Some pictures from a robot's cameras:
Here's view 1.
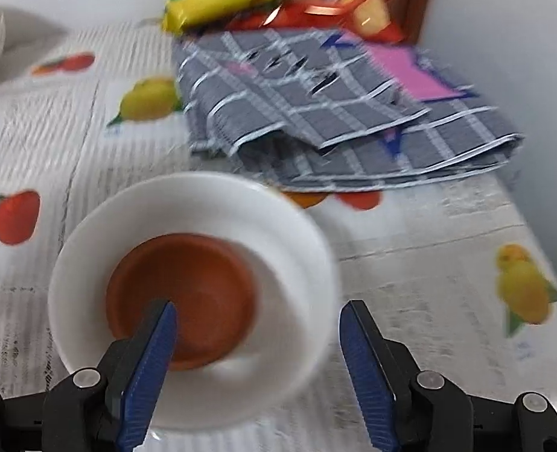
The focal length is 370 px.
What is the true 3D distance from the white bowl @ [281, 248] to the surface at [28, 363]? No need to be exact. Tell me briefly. 157mm or so.
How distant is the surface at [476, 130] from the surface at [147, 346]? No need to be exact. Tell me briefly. Roughly 283mm.
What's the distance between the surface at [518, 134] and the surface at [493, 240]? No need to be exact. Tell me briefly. 94mm or so.
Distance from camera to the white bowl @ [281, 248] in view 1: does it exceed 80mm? Yes.
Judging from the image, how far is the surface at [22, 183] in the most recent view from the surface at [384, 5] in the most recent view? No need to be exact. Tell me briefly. Somewhere around 410mm.
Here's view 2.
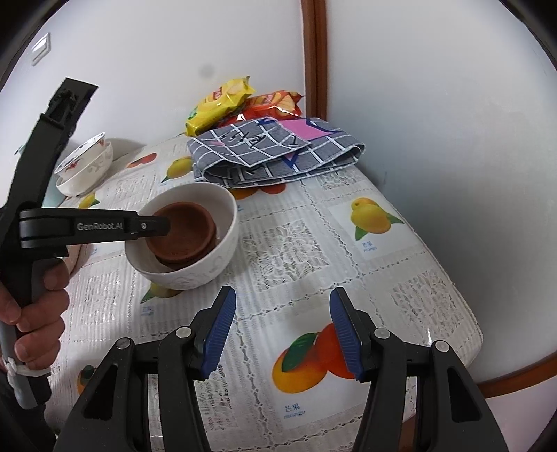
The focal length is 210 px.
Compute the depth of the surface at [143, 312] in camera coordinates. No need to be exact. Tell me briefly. 185mm, roughly.
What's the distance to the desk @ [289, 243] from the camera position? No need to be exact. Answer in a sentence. That's 234mm.
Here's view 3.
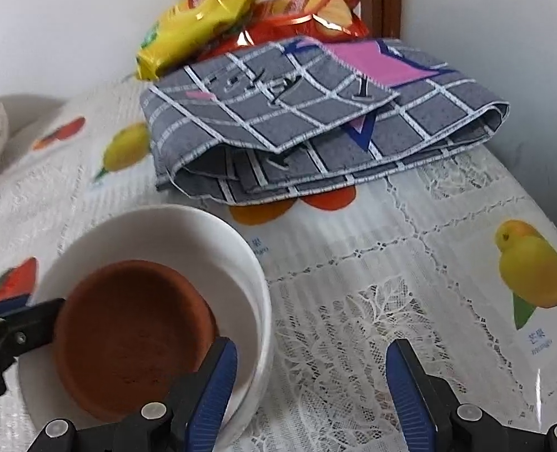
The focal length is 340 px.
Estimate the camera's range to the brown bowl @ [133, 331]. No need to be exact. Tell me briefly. 139mm from the camera.
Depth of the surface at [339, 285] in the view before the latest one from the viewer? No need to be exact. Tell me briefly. Roughly 194mm.
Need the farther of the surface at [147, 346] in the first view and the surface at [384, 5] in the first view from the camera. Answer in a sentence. It's the surface at [384, 5] in the first view.
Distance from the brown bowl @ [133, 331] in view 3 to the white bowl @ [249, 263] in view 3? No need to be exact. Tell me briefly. Roughly 63mm.
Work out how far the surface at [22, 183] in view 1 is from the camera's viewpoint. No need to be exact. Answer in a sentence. I'd say 244mm.
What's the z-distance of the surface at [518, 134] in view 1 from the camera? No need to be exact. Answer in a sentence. The surface at [518, 134] in view 1 sits about 252mm away.
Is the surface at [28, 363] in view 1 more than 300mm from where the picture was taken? No.
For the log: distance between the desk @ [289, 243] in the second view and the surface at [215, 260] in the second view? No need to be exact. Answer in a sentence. It comes to 89mm.
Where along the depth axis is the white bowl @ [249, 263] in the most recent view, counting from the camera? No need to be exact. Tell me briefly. Roughly 133mm from the viewpoint.
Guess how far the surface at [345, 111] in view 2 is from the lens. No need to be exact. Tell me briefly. Maybe 486mm.
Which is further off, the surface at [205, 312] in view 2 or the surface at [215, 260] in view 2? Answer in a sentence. The more distant is the surface at [215, 260] in view 2.
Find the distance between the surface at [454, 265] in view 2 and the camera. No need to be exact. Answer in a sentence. The depth is 300mm.
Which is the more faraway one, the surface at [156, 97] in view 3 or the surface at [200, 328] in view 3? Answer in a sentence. I'd go with the surface at [156, 97] in view 3.
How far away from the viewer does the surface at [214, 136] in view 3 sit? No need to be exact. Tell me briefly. Maybe 185mm.
